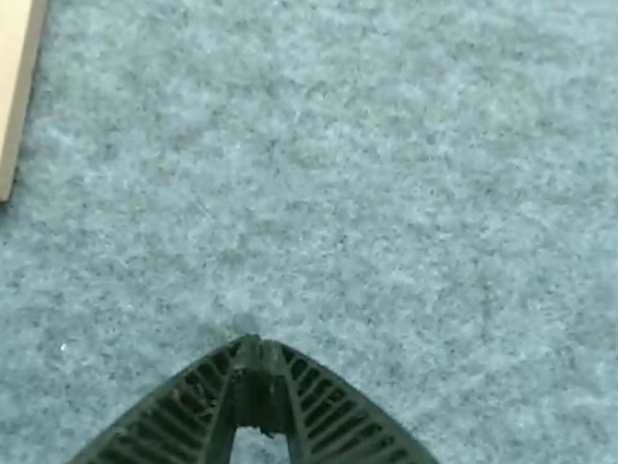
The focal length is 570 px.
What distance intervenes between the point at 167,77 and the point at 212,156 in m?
0.03

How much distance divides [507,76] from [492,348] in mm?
78

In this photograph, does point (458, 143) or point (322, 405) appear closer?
point (322, 405)

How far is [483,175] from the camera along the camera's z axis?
6.23 inches

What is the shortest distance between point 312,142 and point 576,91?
7.9 centimetres

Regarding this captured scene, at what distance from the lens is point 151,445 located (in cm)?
9.2

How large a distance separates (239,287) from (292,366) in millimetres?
35

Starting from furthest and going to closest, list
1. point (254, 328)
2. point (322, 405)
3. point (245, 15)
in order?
point (245, 15) → point (254, 328) → point (322, 405)

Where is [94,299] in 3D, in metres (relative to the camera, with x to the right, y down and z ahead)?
(-0.053, 0.017, 0.140)

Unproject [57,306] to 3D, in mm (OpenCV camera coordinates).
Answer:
(-62, 18, 139)

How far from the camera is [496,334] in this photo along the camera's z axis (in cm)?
14.8

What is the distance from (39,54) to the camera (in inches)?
6.09

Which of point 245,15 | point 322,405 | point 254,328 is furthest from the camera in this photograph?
point 245,15

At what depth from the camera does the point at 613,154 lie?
0.537ft

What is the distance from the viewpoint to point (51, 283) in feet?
0.46

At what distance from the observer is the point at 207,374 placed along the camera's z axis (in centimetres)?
11.3

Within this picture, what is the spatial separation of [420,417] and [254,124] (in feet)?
0.29

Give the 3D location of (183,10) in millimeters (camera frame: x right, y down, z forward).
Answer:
(-35, -62, 162)

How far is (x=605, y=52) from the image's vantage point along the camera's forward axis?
0.563 ft

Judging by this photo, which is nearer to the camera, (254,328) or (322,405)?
(322,405)

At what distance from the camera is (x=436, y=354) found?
0.14 m

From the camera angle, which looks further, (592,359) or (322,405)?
(592,359)

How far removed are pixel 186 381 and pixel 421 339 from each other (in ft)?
0.21
